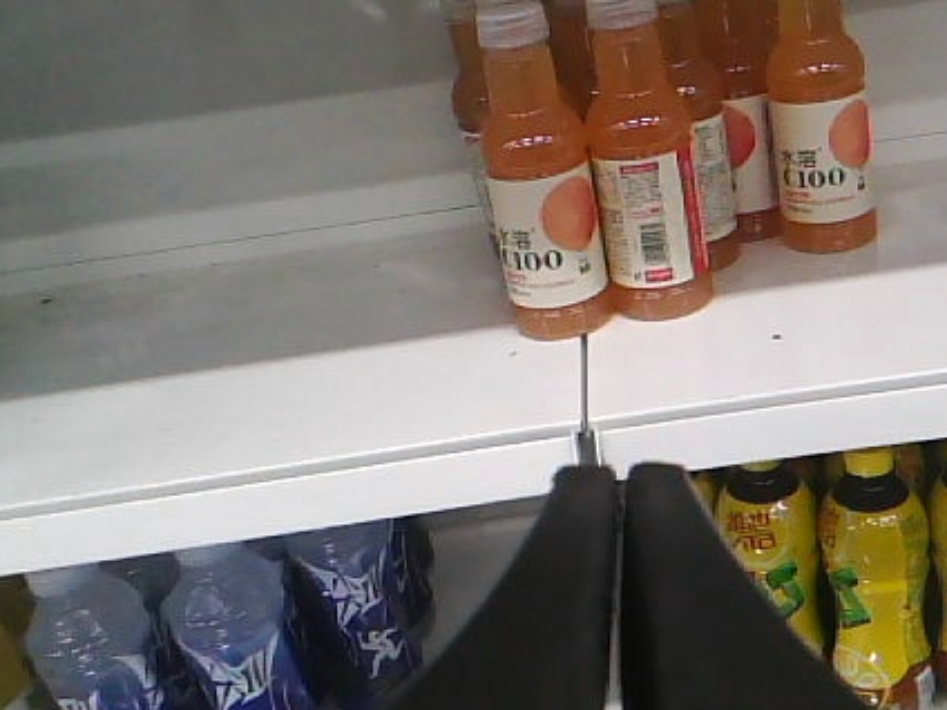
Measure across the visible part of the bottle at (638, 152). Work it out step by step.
Physical span ≈ 5.7 cm
Opposite edges: (593, 159), (690, 145)
Span in the image = √((690 − 593)² + (159 − 145)²) = 98 px
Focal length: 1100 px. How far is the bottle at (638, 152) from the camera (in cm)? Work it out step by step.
Depth = focal length × physical span ÷ span in the image = 1100 × 5.7 ÷ 98 = 64.0 cm
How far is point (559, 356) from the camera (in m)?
0.653
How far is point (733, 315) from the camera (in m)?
0.668
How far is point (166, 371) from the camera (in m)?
0.710
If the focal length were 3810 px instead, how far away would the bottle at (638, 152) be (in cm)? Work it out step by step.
Depth = focal length × physical span ÷ span in the image = 3810 × 5.7 ÷ 98 = 221.6 cm
